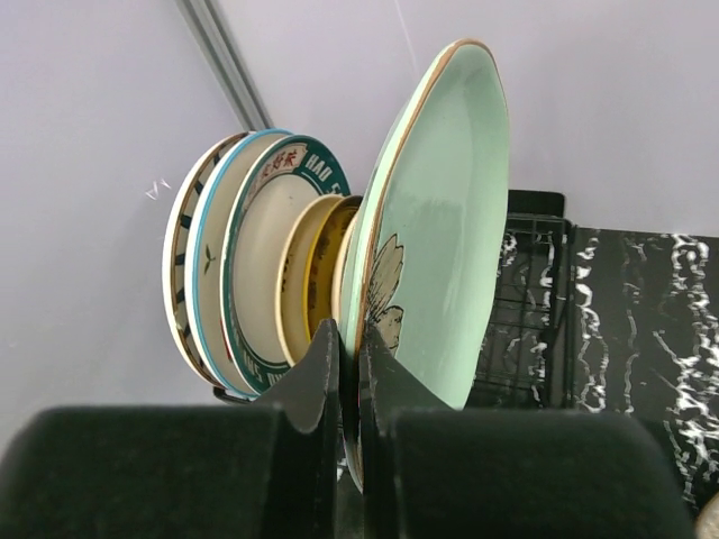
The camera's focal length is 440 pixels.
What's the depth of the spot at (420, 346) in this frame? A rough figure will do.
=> Close to 21 cm.
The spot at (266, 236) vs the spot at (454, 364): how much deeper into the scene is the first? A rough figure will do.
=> The spot at (266, 236) is 6 cm farther back.
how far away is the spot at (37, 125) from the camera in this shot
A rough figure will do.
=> Depth: 34 cm.
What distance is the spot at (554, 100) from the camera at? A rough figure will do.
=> About 48 cm.
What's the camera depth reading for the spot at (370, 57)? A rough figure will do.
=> The spot at (370, 57) sits about 49 cm away.
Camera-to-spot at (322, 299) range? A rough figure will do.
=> The depth is 30 cm.
